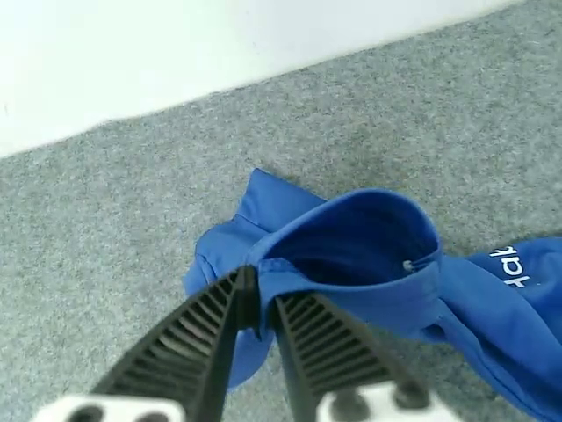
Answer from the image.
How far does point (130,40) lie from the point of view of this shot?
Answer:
Point (130,40) sits about 313 millimeters away.
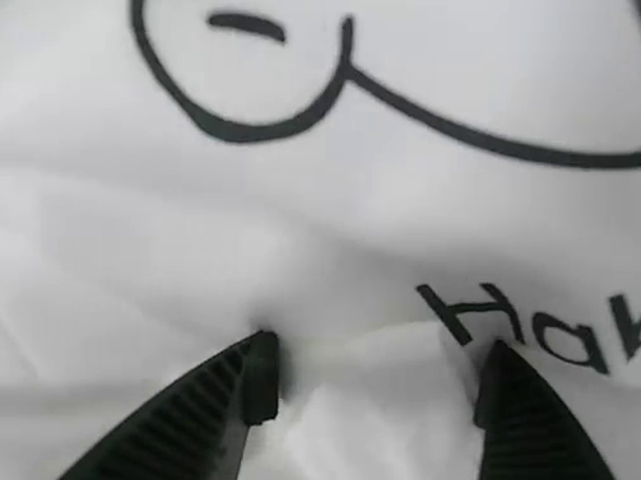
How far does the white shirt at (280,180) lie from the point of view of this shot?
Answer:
The white shirt at (280,180) sits about 107 millimeters away.
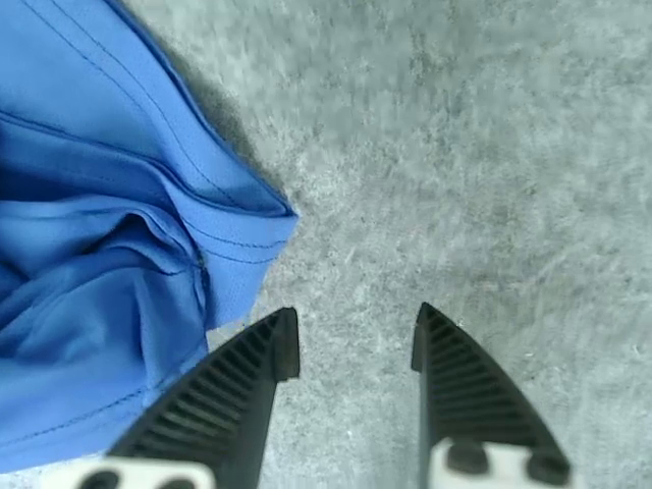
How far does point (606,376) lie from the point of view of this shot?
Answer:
Point (606,376) sits about 215 millimeters away.
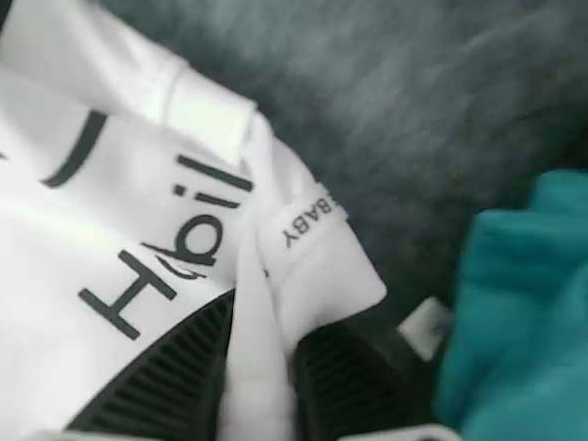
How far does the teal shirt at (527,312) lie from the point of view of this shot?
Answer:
The teal shirt at (527,312) sits about 109 millimeters away.
